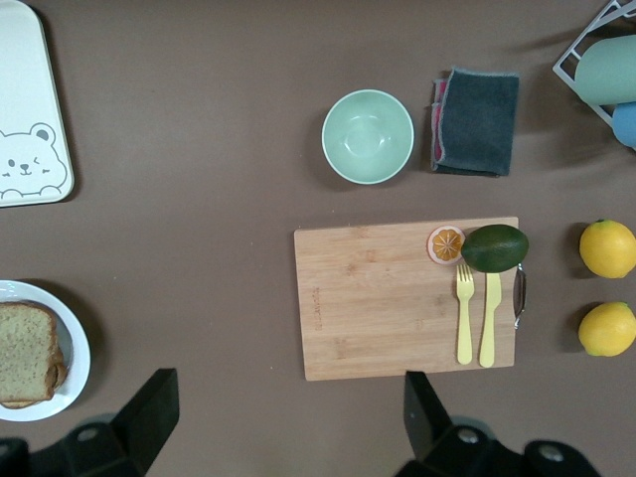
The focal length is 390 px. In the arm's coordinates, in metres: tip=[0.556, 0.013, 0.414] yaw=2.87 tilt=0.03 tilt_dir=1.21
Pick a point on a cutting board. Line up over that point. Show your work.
Cutting board: pixel (381, 305)
Going straight down, the gripper lands at: (311, 241)
Offset right in the image: about 0.104 m
Offset up in the image: about -0.100 m
Image right, in the arm's axes = (cos(yaw), sin(yaw)) = (cos(2.87), sin(2.87)) = (-0.963, 0.268)
Image up, in the arm's axes = (-sin(yaw), cos(yaw)) = (-0.268, -0.963)
Move = offset right * image right + offset up * image up = 0.104 * (-0.963, 0.268) + (-0.100) * (-0.268, -0.963) = (-0.073, 0.124) m
Target = tip + move = (0.556, 0.013) + (-0.073, 0.124) = (0.483, 0.137) m
Distance to move = sqrt((-0.073)^2 + 0.124^2) = 0.144 m
Lined up to begin with (within 0.02 m)? 0.144 >= 0.02, so no
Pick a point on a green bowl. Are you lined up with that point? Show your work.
Green bowl: pixel (368, 128)
Going straight down, the gripper lands at: (311, 241)
Offset right in the image: about 0.082 m
Offset up in the image: about 0.158 m
Image right, in the arm's axes = (cos(yaw), sin(yaw)) = (cos(2.87), sin(2.87)) = (-0.963, 0.268)
Image up, in the arm's axes = (-sin(yaw), cos(yaw)) = (-0.268, -0.963)
Move = offset right * image right + offset up * image up = 0.082 * (-0.963, 0.268) + 0.158 * (-0.268, -0.963) = (-0.121, -0.130) m
Target = tip + move = (0.556, 0.013) + (-0.121, -0.130) = (0.435, -0.117) m
Distance to move = sqrt((-0.121)^2 + (-0.130)^2) = 0.178 m
Lined up (within 0.02 m)? 0.178 >= 0.02, so no
